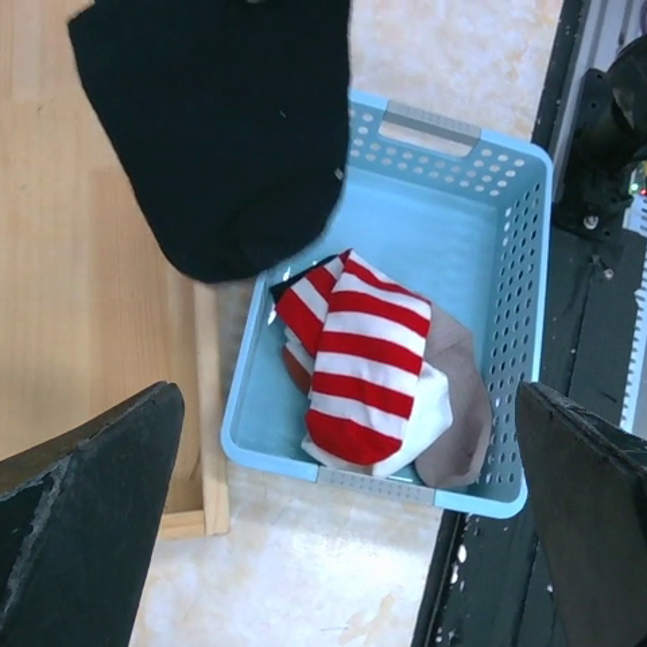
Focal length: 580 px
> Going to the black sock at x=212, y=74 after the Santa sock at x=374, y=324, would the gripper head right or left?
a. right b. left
b
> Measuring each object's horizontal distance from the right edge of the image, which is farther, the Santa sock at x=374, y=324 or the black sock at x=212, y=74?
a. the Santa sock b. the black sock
b
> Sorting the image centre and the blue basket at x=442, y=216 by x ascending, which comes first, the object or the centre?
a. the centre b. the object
a
